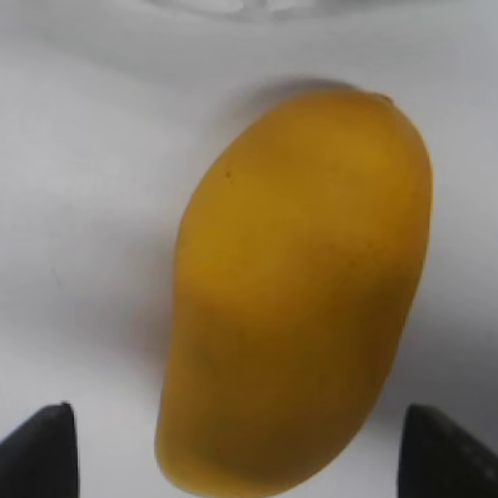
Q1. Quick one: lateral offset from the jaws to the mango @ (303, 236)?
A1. My estimate is 1.6cm right.

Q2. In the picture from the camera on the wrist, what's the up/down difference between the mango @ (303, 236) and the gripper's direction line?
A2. Moving 3.4cm up aligns it.

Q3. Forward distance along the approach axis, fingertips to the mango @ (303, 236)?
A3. Roughly 3.9cm ahead of the tips.

